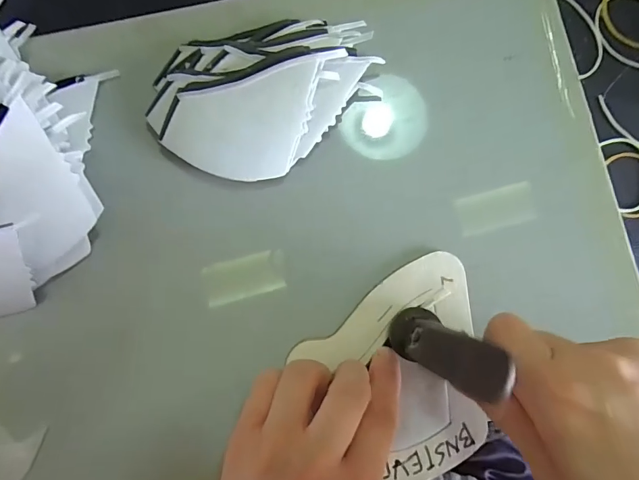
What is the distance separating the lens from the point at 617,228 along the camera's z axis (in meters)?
0.24

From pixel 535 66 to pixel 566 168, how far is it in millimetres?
69

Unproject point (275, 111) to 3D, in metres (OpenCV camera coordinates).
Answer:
(-0.025, -0.072, 0.219)

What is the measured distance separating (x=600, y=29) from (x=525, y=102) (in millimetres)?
94

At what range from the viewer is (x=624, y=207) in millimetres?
265

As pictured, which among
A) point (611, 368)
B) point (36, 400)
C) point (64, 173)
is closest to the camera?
point (611, 368)

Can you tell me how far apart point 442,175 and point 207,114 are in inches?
5.76

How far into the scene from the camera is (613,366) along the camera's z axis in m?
0.16

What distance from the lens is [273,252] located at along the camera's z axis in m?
0.24

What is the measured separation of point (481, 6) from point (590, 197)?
0.475 feet

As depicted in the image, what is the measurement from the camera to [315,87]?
8.76 inches

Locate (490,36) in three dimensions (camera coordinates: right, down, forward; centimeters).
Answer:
(11.3, -13.5, 25.8)

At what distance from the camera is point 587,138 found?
0.807ft

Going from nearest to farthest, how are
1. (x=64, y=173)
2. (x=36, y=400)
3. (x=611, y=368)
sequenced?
(x=611, y=368)
(x=64, y=173)
(x=36, y=400)

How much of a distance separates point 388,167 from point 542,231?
0.10 metres

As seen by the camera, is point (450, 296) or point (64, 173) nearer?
point (64, 173)

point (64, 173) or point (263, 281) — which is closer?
point (64, 173)

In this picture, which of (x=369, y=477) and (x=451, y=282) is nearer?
(x=369, y=477)

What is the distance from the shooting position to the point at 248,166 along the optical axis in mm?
227

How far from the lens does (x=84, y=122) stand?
0.762 feet

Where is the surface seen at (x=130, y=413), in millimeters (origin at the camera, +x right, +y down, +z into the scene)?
(-112, 102, 230)

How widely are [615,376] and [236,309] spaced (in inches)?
7.31

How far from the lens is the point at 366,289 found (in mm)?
232
